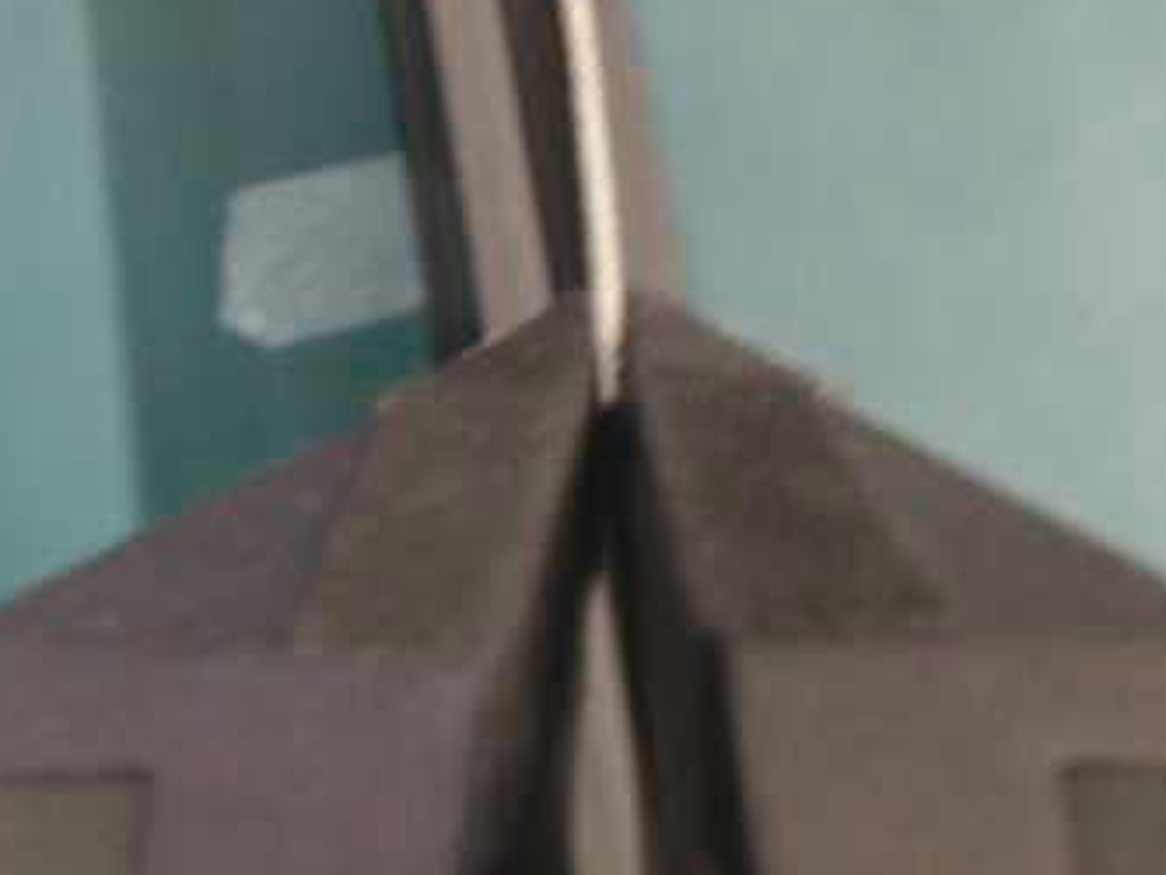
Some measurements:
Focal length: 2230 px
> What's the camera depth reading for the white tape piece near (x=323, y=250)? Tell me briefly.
23 cm or so.
